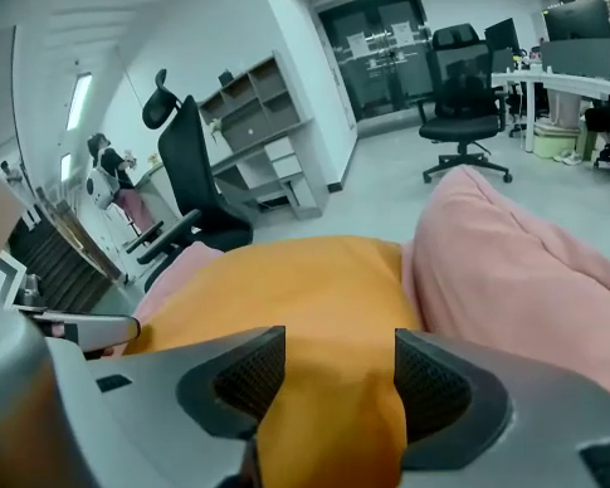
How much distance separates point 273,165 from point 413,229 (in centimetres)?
103.9

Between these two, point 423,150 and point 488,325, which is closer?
point 488,325

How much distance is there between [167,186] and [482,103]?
2904 millimetres

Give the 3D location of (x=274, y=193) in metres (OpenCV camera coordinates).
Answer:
(-0.319, -0.524, 1.941)

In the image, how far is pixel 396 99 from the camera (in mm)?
2710

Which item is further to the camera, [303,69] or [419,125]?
[419,125]

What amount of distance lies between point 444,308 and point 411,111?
4.035 metres

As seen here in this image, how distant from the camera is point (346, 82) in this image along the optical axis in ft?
9.218

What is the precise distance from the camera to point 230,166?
1.416 metres

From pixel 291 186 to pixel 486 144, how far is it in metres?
2.050

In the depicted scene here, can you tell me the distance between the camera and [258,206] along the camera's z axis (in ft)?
6.886

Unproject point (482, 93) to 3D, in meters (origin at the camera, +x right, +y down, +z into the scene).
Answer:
(1.150, -1.025, 0.723)

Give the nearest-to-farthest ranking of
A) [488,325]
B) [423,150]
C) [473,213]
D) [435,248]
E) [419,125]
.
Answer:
[488,325], [473,213], [435,248], [423,150], [419,125]

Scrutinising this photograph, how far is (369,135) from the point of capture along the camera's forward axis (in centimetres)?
306.6

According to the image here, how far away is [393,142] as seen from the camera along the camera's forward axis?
2277mm

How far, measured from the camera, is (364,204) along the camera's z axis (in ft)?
4.519

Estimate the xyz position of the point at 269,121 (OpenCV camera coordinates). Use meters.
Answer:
(-0.309, -0.982, 1.382)

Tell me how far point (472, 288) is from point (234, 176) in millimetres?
1950

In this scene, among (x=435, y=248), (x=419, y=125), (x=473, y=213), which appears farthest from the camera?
(x=419, y=125)

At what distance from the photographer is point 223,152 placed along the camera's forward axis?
5.609 feet

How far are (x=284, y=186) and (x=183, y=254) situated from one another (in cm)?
114.7

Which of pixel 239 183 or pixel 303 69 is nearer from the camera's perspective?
pixel 303 69

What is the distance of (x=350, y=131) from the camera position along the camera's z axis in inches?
97.72
